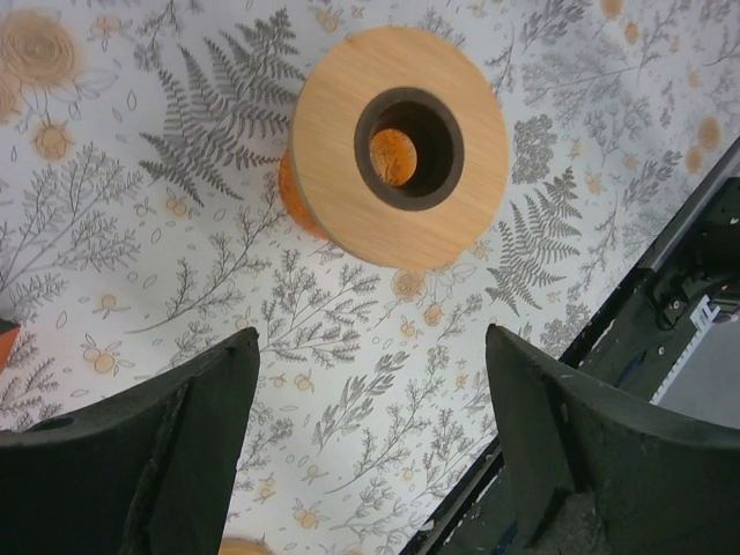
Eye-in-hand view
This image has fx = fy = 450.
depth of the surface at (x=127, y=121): 11.8 in
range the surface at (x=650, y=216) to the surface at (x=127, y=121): 20.1 in
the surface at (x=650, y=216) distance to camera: 19.6 in
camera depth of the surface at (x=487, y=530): 17.3 in
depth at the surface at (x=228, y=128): 12.8 in
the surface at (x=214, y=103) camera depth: 12.6 in
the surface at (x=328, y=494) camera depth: 14.8 in
